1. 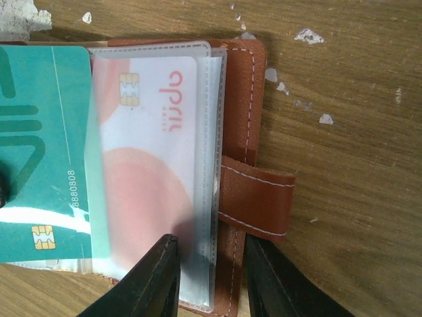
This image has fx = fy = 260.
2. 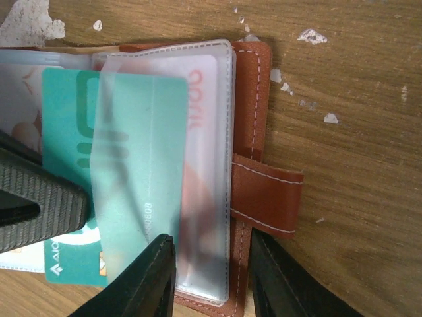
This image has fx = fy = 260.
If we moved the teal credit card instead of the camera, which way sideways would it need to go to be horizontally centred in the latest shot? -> right
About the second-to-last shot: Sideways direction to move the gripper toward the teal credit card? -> left
